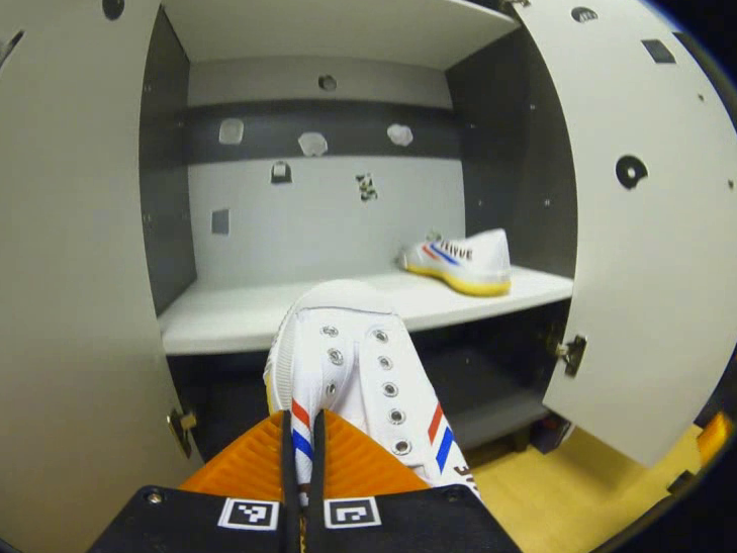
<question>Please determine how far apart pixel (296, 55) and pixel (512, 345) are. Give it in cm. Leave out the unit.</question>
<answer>64.8</answer>
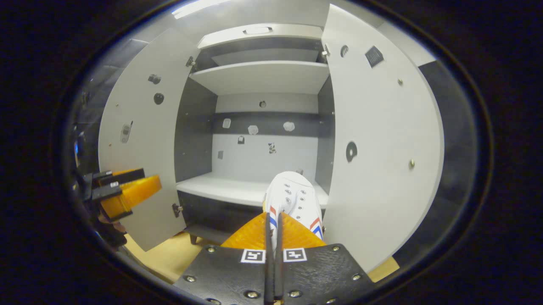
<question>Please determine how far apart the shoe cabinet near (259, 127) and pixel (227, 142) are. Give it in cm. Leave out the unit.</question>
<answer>17.7</answer>
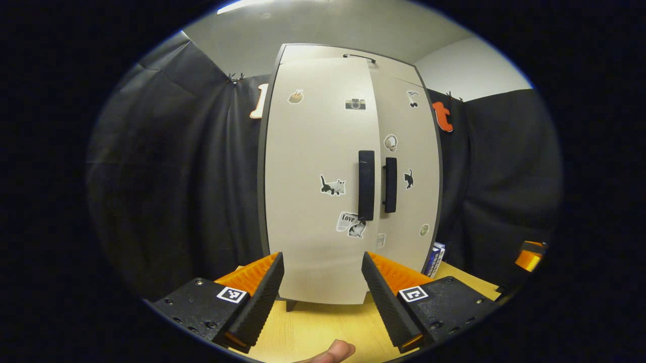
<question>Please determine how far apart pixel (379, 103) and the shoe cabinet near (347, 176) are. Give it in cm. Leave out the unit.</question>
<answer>25.2</answer>
